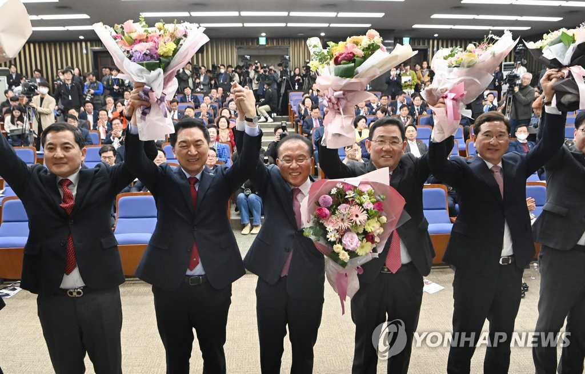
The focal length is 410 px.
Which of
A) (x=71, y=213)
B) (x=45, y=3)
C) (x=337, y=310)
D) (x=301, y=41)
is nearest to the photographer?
(x=71, y=213)

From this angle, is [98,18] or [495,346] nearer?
[495,346]

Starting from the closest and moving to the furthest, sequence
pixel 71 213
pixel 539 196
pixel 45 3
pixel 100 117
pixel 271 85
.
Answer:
pixel 71 213 → pixel 539 196 → pixel 100 117 → pixel 45 3 → pixel 271 85

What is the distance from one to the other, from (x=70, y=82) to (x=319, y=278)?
32.5 ft

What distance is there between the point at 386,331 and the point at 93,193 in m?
1.49

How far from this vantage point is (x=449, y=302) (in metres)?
3.33

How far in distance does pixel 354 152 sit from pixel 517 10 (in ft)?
30.3

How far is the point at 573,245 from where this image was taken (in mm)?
2035

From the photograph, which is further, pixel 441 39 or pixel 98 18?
pixel 441 39

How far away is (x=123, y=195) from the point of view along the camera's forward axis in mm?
3941

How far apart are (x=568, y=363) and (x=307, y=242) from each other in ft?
5.10

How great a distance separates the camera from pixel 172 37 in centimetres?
170

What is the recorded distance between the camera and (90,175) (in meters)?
1.84

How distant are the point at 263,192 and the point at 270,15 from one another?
1037cm

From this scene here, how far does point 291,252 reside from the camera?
186 cm

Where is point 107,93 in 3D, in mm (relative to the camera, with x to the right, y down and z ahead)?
(-4708, -2380, 10391)

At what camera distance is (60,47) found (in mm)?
14023

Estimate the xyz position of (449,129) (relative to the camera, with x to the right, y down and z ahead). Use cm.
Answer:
(67, -24, 175)

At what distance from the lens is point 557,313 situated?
2066 millimetres

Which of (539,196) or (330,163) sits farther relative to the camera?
(539,196)

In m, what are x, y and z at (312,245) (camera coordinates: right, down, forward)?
(0.09, 0.27, 1.88)

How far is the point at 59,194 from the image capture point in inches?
70.2

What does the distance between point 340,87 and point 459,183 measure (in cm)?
78
